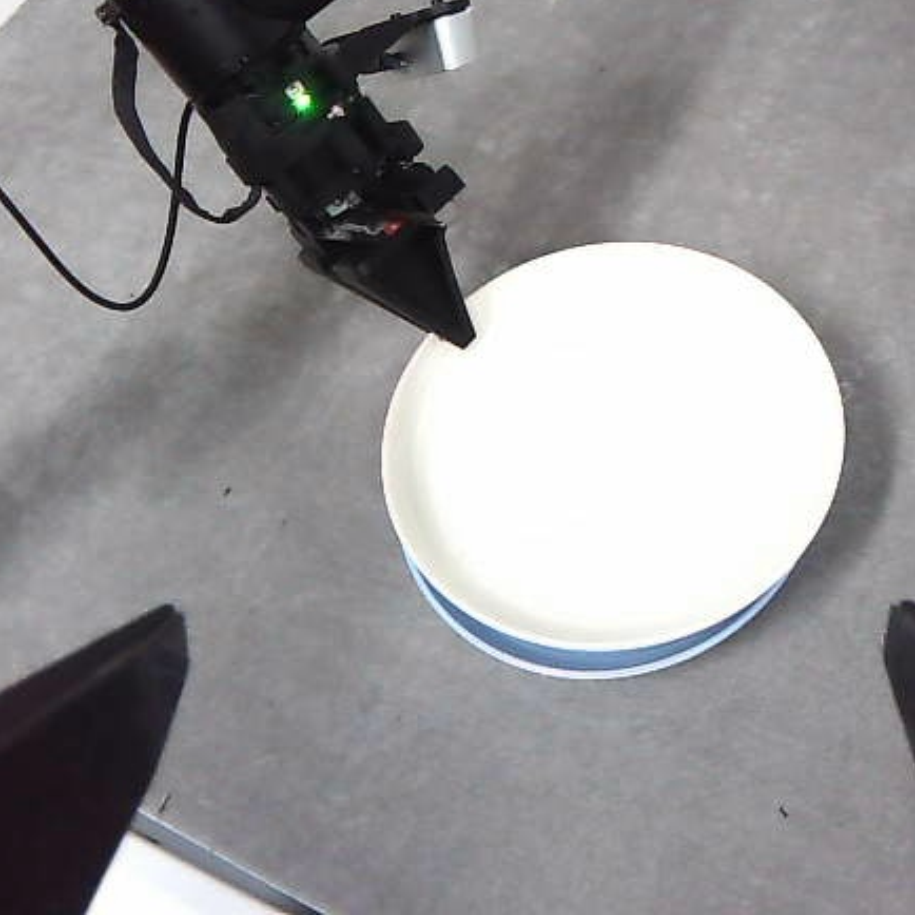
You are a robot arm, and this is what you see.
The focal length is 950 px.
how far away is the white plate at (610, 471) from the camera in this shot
~42.9 centimeters.
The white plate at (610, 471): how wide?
~19.8 centimeters.
